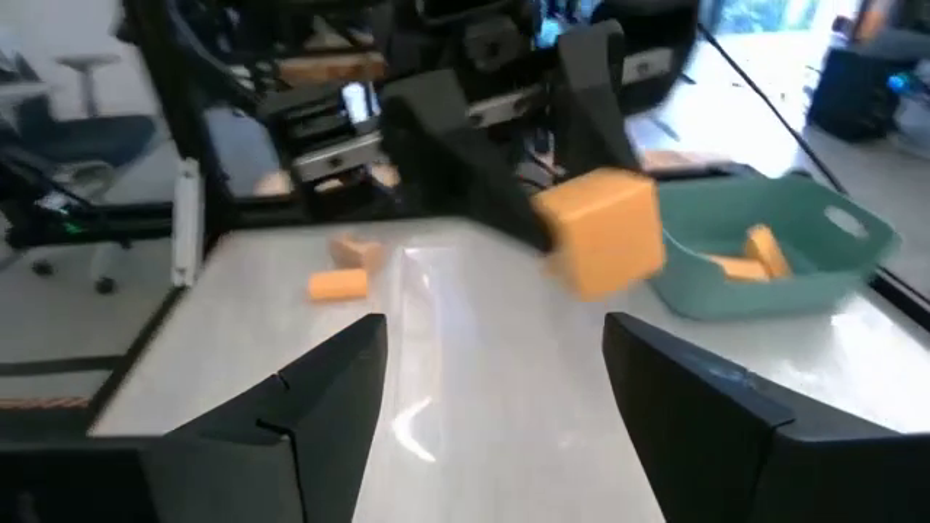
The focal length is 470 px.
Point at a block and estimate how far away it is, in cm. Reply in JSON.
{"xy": [599, 209], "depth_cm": 12.8}
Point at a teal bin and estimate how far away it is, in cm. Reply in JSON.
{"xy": [837, 240], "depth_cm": 46.6}
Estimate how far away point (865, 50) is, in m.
2.720
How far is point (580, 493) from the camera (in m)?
0.311
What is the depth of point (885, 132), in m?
2.823
